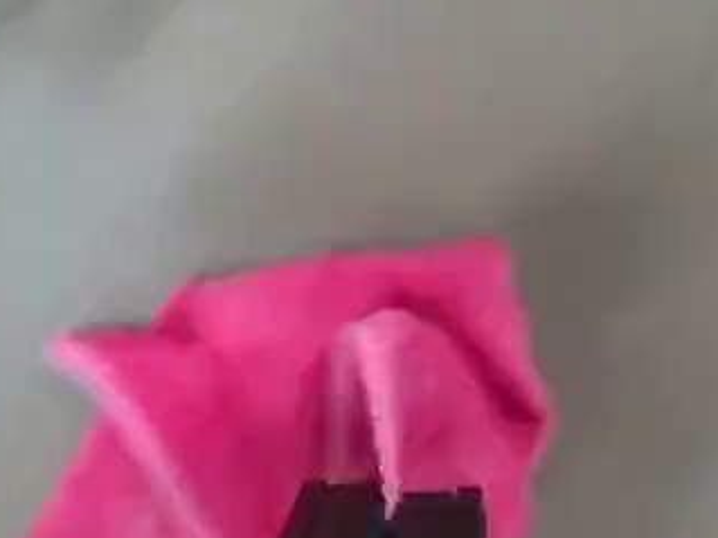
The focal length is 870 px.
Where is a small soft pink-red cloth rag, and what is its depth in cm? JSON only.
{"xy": [336, 368], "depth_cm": 20.5}
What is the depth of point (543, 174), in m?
0.223
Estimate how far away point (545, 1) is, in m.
0.217
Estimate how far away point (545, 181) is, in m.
0.223
